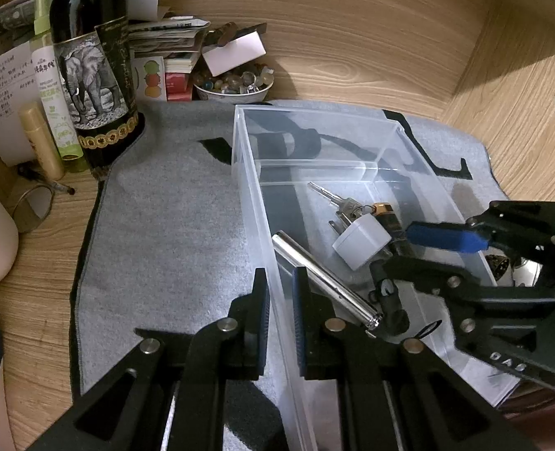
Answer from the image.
Q: Which has the larger distance to the camera, the point at (x=132, y=48) or the point at (x=177, y=143)? Reply in plain English.
A: I'd go with the point at (x=177, y=143).
Q: Say the depth of the point at (x=395, y=222). Use m. Reply in plain English.
A: 0.227 m.
Q: Where along the depth axis is the point at (x=382, y=211), counting from the camera? Use m. Reply in plain English.
A: It's about 0.233 m away.
Q: Of the point at (x=121, y=238) and the point at (x=314, y=148), which one is farther from the camera? Reply in plain English.
A: The farther one is the point at (x=314, y=148).
